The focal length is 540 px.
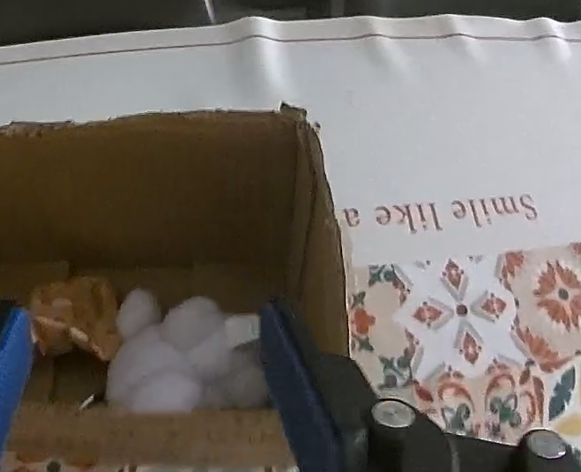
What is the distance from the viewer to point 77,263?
35.8cm

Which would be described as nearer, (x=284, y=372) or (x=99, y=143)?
(x=284, y=372)

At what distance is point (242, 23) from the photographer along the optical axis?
1.752 feet

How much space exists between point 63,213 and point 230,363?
13.7cm

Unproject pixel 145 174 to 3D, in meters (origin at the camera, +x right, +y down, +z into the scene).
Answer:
(-0.078, -0.033, 0.285)

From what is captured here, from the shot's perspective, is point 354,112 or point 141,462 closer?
point 141,462

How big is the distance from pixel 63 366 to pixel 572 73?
0.561 metres

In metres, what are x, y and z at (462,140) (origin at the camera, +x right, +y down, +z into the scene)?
(0.155, -0.078, 0.461)

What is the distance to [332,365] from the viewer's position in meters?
0.112

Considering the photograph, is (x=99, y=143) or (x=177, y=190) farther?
(x=177, y=190)

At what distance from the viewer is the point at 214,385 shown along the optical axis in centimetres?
27.3

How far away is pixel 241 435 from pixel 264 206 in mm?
146

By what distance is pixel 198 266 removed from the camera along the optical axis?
0.364 metres

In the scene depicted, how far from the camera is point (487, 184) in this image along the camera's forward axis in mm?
436

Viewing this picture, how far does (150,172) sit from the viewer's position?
0.930ft

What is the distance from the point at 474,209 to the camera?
422 millimetres

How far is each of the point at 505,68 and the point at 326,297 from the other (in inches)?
16.03

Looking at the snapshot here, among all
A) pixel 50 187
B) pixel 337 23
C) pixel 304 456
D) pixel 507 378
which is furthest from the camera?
pixel 337 23

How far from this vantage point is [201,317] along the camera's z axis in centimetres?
28.8

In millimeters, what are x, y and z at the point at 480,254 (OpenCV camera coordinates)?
(147, 17, 401)

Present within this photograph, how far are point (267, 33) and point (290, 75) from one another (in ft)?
0.215

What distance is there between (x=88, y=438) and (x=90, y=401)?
3.88 inches

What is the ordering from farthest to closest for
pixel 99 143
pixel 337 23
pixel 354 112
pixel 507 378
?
pixel 337 23
pixel 354 112
pixel 507 378
pixel 99 143
